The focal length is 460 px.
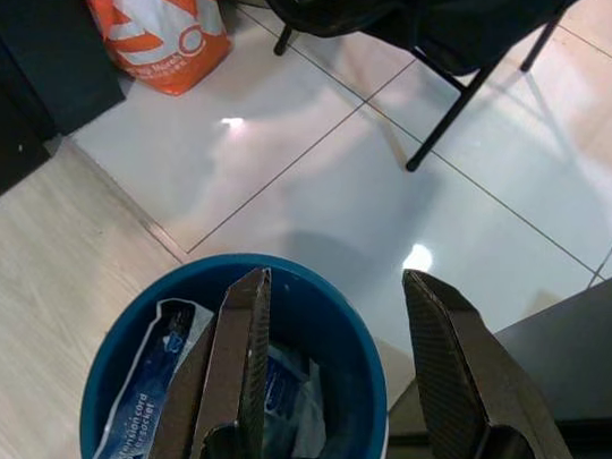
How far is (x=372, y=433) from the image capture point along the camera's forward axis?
0.440 m

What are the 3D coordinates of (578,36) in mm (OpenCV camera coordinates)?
(662, -469, 1129)

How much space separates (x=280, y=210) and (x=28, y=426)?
20.55 inches

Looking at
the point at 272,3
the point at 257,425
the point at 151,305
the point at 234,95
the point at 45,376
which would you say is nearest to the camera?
the point at 257,425

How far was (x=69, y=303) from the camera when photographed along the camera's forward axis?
30.04 inches

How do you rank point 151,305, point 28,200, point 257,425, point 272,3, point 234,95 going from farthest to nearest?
point 234,95 → point 28,200 → point 272,3 → point 151,305 → point 257,425

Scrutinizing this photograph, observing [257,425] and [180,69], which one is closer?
[257,425]

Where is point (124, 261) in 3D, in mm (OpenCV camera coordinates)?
(-318, 56, 802)

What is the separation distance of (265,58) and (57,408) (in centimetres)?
78.6

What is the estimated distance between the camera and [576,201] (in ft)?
3.003

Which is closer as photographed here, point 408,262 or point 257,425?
point 257,425

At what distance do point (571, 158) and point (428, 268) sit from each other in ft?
1.345

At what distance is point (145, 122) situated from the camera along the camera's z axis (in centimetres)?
92.9

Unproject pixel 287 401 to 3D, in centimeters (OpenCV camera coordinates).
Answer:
(-2.6, 23.2, 62.6)

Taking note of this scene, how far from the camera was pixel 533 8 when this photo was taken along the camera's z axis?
0.545 metres

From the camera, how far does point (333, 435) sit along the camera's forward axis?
0.612 m

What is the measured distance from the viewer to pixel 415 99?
1.009 meters

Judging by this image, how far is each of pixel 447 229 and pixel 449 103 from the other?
0.307 meters

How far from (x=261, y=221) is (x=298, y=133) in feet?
0.705

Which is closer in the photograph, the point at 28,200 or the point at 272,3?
the point at 272,3

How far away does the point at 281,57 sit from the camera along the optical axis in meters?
1.034

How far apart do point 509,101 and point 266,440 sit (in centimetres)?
85.4

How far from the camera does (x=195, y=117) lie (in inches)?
37.22
